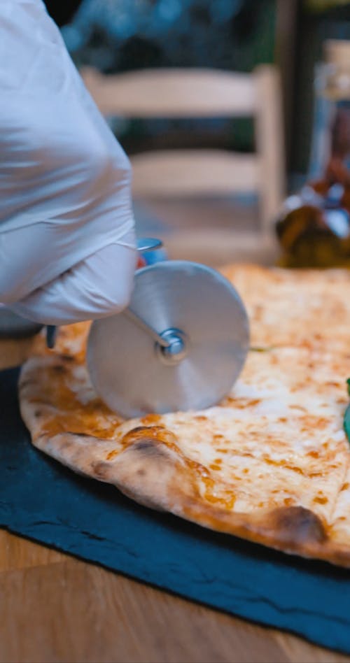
The pizza cutter handle is approximately 3 centimetres in width.
A gripper closing on the pizza cutter needs an opening of about 10 centimetres.
The actual distance between the pizza cutter near (169, 340) and the pizza cutter handle near (131, 315) is close to 3 centimetres.
